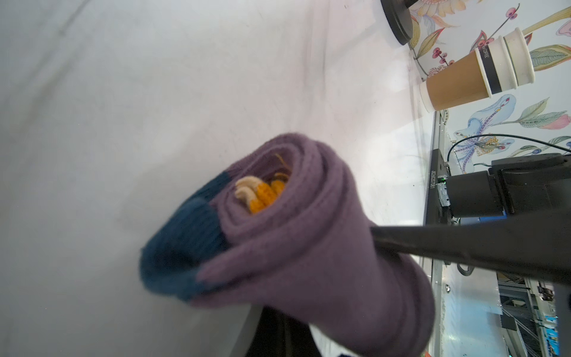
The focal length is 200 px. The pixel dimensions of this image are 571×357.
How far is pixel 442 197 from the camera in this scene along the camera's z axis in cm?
30.3

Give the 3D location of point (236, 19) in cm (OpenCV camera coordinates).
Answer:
(-2.7, -8.3, 11.5)

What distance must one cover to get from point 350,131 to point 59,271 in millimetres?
188

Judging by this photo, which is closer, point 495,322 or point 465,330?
point 465,330

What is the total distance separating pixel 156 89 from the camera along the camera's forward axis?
0.263ft

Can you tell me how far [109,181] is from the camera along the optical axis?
0.215ft

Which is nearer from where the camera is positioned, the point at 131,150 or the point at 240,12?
the point at 131,150

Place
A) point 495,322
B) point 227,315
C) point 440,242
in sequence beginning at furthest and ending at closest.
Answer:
point 495,322 → point 227,315 → point 440,242

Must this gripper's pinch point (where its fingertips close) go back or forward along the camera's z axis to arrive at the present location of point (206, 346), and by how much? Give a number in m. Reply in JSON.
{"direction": "back", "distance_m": 0.019}

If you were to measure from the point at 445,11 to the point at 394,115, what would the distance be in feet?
1.152

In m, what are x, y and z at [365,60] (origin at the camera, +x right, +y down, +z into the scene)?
(0.100, -0.129, 0.242)

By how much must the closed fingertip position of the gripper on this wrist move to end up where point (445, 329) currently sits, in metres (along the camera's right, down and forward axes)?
(0.199, 0.126, 0.148)

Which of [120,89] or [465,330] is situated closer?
[120,89]

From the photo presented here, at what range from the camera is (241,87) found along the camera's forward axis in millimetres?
108

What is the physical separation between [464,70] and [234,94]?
45.1 cm

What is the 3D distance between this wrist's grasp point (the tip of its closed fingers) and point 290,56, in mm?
138

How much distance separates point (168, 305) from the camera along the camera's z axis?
2.74 inches

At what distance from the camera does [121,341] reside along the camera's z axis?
61 millimetres

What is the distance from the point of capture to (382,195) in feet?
0.657

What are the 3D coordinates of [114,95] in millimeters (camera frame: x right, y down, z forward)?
(-60, -26, 71)

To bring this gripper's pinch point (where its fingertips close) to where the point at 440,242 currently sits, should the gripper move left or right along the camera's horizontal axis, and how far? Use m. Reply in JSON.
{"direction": "right", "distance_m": 0.049}

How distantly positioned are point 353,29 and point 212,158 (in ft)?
0.787

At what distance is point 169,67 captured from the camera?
85 millimetres

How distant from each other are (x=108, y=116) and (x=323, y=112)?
0.130m

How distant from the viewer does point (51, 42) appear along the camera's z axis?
0.062m

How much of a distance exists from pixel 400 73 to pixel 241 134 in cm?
35.5

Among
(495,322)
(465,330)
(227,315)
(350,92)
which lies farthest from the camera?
(495,322)
